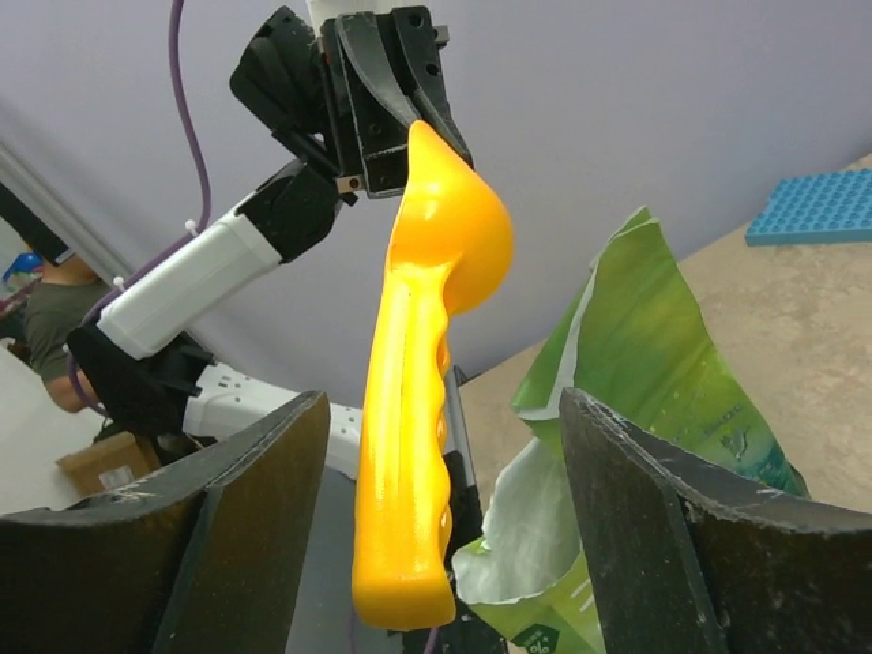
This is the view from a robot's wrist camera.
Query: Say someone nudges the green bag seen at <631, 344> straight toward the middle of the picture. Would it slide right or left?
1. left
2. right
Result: 1
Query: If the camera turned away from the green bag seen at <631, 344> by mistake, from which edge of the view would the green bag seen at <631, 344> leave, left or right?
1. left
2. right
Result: 2
